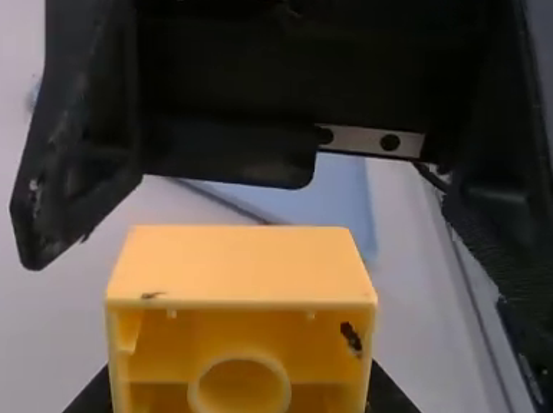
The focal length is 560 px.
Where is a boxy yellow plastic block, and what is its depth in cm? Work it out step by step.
Location: (240, 326)
Edges: (111, 371), (369, 371)
Span in pixels = 369 - 111 = 258 px
True span ≈ 3.0 cm
Depth = focal length * true span / span in pixels = 560 * 3.0 / 258 = 6.5 cm
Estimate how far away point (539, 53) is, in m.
0.11
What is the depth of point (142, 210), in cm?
48.4
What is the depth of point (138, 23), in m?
0.15
